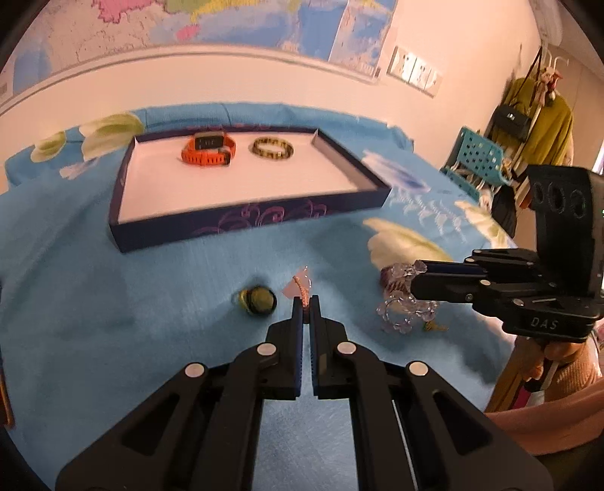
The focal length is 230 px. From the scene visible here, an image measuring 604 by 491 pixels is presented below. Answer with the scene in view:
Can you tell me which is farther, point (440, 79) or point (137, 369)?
point (440, 79)

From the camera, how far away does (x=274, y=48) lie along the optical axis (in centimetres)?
30.2

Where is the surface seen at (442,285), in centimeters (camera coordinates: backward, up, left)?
(-12.4, -2.6, -8.7)

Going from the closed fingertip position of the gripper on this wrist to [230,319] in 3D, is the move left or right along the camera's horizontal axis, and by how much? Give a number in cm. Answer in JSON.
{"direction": "left", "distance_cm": 4.8}

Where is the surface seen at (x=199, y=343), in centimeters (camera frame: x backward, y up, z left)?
(-12.3, -6.1, 6.4)

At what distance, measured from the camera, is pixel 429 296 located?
0.426 ft

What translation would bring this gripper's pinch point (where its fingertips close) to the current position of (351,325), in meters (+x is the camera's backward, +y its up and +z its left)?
(-0.030, -0.025, -0.035)

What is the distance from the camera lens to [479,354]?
0.160m

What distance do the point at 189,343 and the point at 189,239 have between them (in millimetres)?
88

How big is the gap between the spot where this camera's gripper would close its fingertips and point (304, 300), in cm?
0.8

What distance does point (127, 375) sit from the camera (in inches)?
3.59

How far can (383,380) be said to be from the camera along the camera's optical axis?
62 mm

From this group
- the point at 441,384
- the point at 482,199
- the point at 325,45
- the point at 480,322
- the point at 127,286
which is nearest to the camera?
the point at 441,384

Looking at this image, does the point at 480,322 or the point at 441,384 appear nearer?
the point at 441,384

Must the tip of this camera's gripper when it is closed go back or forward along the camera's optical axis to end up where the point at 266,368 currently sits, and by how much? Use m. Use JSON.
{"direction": "back", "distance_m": 0.057}

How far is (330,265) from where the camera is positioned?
198 mm

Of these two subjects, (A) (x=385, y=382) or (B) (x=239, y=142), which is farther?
(B) (x=239, y=142)

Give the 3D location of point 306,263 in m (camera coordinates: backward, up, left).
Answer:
(-0.192, -0.016, -0.002)

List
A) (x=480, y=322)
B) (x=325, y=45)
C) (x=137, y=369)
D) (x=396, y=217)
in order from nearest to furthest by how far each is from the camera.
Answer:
1. (x=137, y=369)
2. (x=480, y=322)
3. (x=396, y=217)
4. (x=325, y=45)

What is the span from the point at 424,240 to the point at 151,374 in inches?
11.83

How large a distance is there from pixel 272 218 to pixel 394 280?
0.386 ft

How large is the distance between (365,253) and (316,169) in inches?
6.08

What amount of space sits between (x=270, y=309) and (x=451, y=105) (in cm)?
92.6

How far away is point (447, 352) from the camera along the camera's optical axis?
0.515ft

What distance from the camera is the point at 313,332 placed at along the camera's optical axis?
9.1 centimetres

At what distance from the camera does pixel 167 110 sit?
0.287m

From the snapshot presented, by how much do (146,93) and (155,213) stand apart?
25.6 cm
